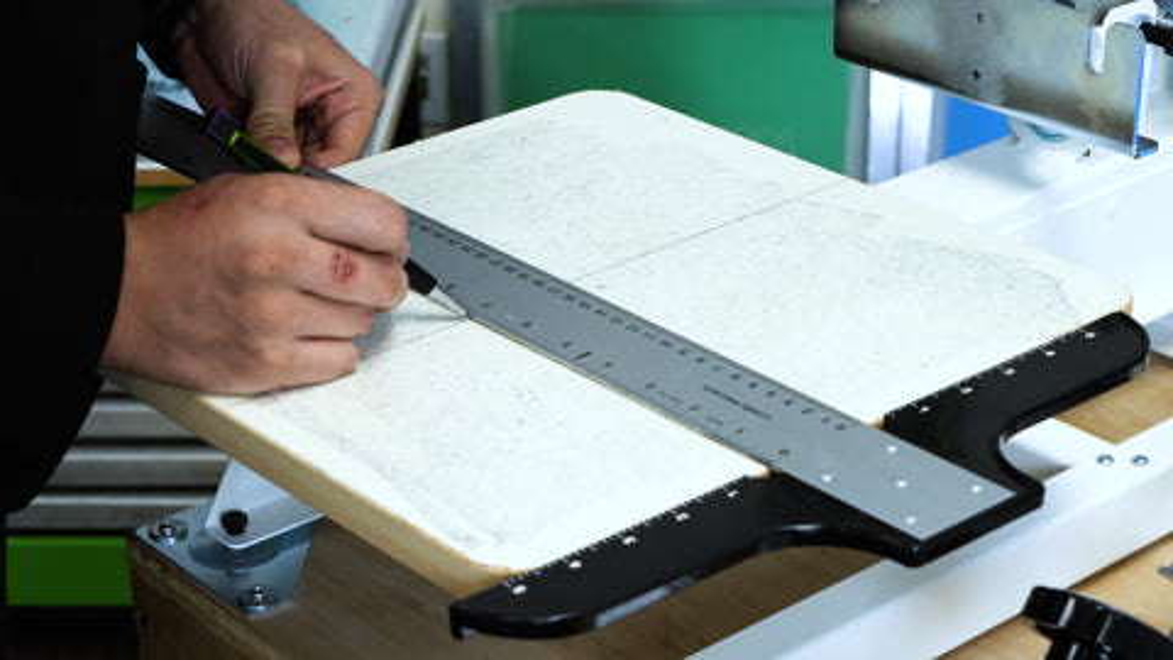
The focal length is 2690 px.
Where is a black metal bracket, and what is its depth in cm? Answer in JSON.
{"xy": [812, 509], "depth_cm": 115.5}
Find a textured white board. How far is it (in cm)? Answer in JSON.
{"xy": [675, 270], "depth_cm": 135.4}
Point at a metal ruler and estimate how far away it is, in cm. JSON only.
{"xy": [741, 416], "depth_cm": 121.4}
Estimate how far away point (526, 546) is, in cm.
113.1
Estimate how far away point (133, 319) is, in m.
1.236
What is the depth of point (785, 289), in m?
1.324
